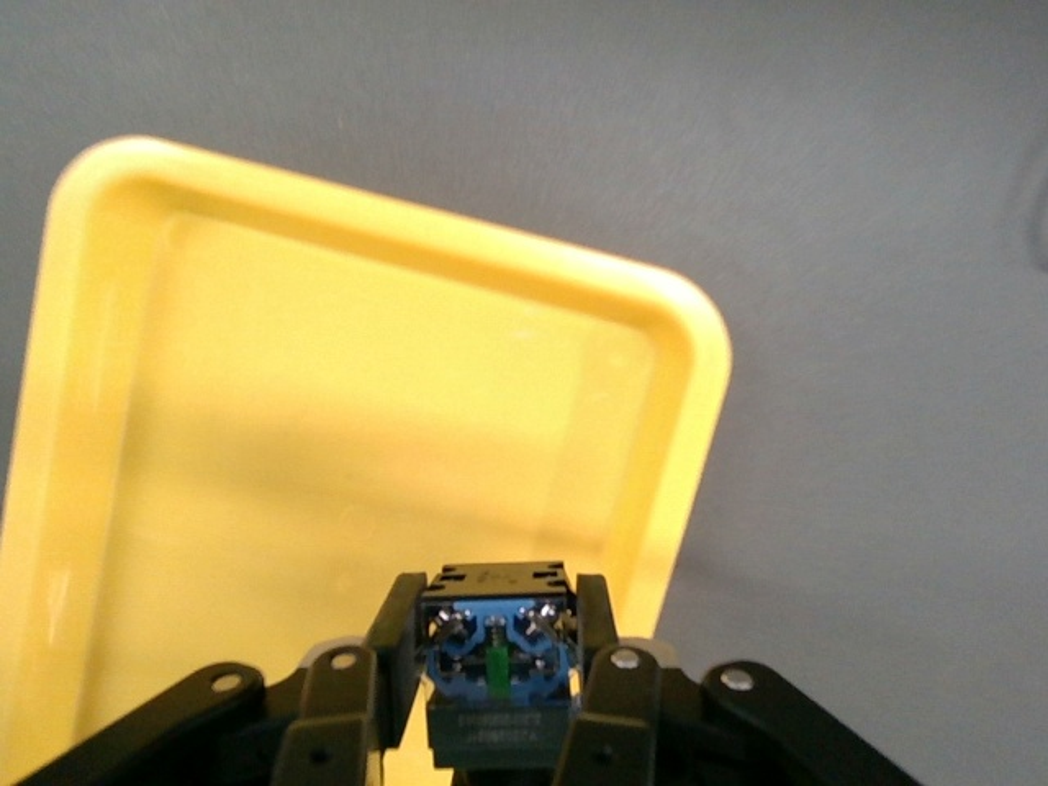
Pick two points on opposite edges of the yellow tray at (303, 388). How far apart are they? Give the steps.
Actual size: about 26.5 cm
Edge pixels: (13, 450), (677, 549)
Apparent size = sqrt((677 - 13)^2 + (549 - 450)^2) = 671 px
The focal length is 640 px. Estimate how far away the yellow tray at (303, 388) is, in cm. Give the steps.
Distance = focal length * actual size / apparent size = 640 * 26.5 / 671 = 25.3 cm
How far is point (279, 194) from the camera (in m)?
0.236
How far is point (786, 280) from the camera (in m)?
0.265
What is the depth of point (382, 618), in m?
0.139
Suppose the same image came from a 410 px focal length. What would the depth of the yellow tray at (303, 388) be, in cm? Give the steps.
Distance = focal length * actual size / apparent size = 410 * 26.5 / 671 = 16.2 cm
